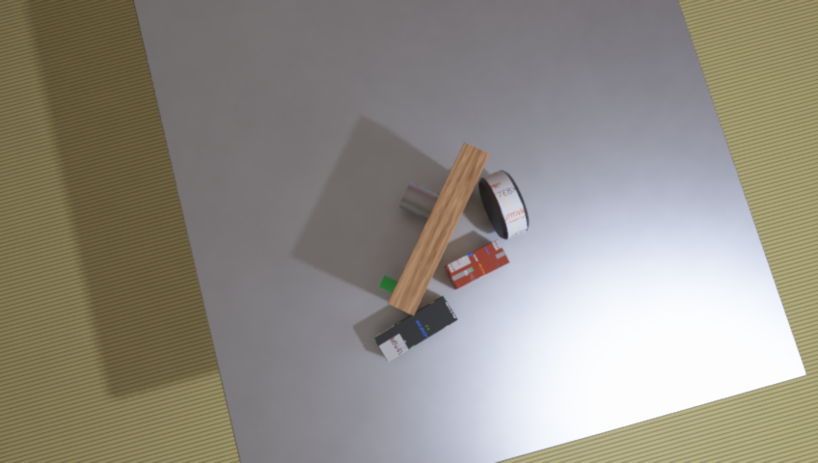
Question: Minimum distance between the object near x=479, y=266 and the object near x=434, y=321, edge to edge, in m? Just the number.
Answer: 0.019

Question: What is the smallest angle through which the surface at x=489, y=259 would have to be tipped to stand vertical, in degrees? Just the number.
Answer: 90

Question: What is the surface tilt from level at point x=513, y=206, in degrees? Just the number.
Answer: 15

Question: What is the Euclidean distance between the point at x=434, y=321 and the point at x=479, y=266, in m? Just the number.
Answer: 0.089

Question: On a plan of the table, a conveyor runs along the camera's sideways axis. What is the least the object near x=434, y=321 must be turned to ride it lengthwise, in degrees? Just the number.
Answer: 31

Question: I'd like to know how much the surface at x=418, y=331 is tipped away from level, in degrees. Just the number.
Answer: 0

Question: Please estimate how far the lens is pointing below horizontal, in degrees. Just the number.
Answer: 83

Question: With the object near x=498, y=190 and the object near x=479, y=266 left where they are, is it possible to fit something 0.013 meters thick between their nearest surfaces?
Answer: no

